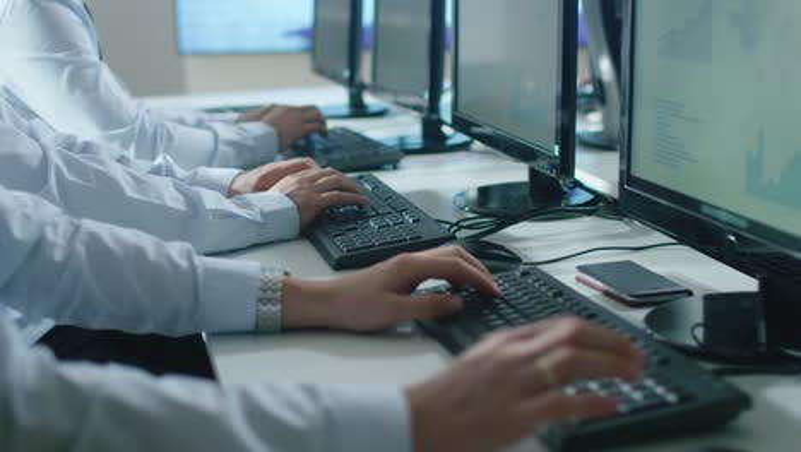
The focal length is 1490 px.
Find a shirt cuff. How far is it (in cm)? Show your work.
Pixel: (228, 295)
Edge pixels: (228, 259), (228, 331)
Span in the image = 331 − 259 = 72 px
Physical span ≈ 8.2 cm
Depth = focal length × physical span ÷ span in the image = 1490 × 8.2 ÷ 72 = 169.7 cm
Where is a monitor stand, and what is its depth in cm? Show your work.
Pixel: (522, 197)
Edge pixels: (454, 202), (593, 194)
Span in the image = √((593 − 454)² + (202 − 194)²) = 139 px
Physical span ≈ 20.6 cm
Depth = focal length × physical span ÷ span in the image = 1490 × 20.6 ÷ 139 = 220.8 cm
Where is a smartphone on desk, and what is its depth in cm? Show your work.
Pixel: (630, 283)
Edge pixels: (579, 273), (690, 295)
Span in the image = √((690 − 579)² + (295 − 273)²) = 113 px
Physical span ≈ 13.5 cm
Depth = focal length × physical span ÷ span in the image = 1490 × 13.5 ÷ 113 = 178.0 cm
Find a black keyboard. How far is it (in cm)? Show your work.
Pixel: (375, 228)
Edge pixels: (308, 238), (442, 226)
Span in the image = √((442 − 308)² + (238 − 226)²) = 135 px
Physical span ≈ 17.7 cm
Depth = focal length × physical span ÷ span in the image = 1490 × 17.7 ÷ 135 = 195.4 cm
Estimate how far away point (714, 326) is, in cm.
163.1
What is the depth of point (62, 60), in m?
2.638
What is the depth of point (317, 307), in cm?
168.0
